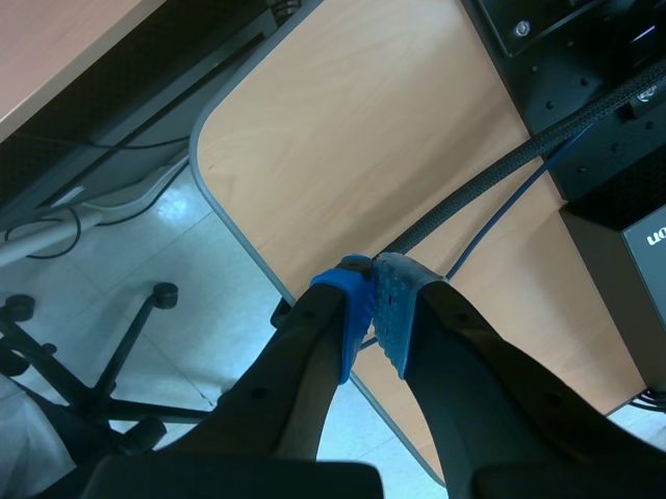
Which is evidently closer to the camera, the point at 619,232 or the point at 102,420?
the point at 619,232

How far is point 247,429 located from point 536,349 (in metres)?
0.390

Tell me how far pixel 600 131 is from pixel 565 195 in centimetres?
5.5

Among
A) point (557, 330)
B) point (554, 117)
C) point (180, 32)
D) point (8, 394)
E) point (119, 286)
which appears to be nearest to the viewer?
point (554, 117)

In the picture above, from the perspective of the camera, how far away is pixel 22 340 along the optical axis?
91.0 centimetres

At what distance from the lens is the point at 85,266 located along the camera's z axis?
1.069 metres

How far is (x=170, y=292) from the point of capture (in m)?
1.071

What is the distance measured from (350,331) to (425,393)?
2.5cm

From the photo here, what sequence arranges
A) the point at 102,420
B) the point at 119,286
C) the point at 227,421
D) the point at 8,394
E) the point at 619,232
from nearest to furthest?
the point at 227,421 < the point at 619,232 < the point at 8,394 < the point at 102,420 < the point at 119,286

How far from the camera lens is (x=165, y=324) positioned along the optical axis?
1134 mm

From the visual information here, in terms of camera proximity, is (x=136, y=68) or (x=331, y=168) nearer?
(x=331, y=168)

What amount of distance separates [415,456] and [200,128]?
369 millimetres

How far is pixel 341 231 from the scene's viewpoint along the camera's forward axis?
341 mm

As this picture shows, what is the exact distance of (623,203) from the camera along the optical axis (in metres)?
0.302

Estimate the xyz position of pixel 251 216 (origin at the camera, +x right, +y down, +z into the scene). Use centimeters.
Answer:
(-6.9, -3.3, 33.4)

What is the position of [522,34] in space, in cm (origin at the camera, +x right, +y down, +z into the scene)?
(13.6, -16.3, 29.6)

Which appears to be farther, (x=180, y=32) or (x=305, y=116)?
(x=180, y=32)

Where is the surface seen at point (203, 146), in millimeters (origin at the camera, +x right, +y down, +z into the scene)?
(-103, -86, 316)

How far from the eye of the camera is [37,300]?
1.090 m

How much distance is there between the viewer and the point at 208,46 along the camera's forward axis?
17.99 inches

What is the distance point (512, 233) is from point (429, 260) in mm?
75

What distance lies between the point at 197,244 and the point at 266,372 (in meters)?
1.056

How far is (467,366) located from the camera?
3.10 inches
